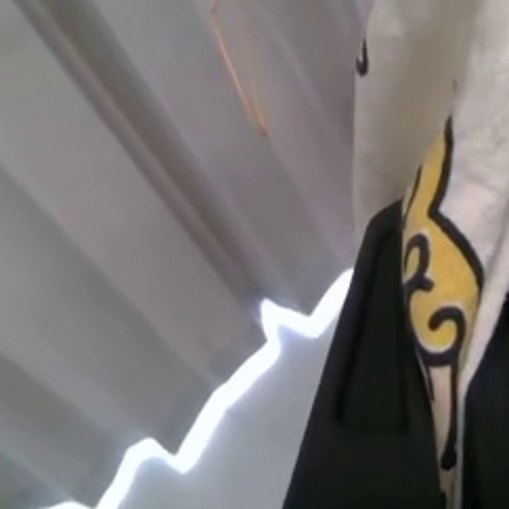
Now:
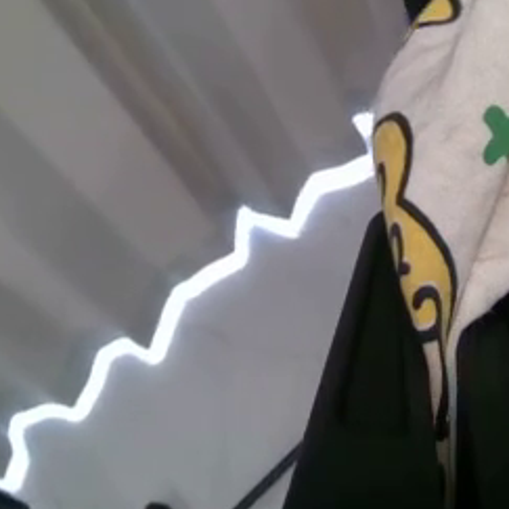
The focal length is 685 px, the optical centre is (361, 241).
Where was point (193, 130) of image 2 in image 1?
[214, 228]
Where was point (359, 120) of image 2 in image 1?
hidden
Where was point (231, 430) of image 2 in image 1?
out of view
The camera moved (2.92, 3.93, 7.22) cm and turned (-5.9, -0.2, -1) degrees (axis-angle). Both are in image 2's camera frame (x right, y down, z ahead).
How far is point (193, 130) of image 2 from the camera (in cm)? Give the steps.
In image 1: (214, 228)
Lens distortion: small
With the camera's turn undone = (214, 228) rotated by (5.9, 0.2, 1) degrees = (216, 155)
Parallax in y = 155 - 130 = 25 px
Pixels from centre = 155 - 241 = -86 px
Depth = (focal length * move down - pixels from centre * move ahead) / parallax = (685 * 3.93 - (-86) * 7.22) / 25 = (2692.05 - (-620.92)) / 25 = 3312.97 / 25 = 132.5 cm
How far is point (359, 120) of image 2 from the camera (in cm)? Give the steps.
In image 1: hidden, so can't triangulate
Estimated depth ≈ 156.6 cm
